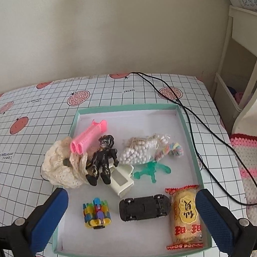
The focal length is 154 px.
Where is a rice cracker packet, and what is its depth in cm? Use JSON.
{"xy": [186, 218], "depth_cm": 19.2}
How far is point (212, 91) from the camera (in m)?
0.523
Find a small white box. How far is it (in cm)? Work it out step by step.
Pixel: (121, 180)
Endpoints: (111, 180), (133, 181)
Size in pixels = sqrt((133 - 111)^2 + (181 - 180)^2) = 22 px
True size ≈ 3.5 cm
Distance = focal length * true size / size in pixels = 154 * 3.5 / 22 = 24.5 cm
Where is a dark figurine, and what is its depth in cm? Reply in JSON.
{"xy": [103, 160], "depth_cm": 23.3}
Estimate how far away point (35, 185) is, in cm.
25.9
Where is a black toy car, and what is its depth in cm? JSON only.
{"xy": [144, 208], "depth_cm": 20.6}
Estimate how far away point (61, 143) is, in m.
0.251
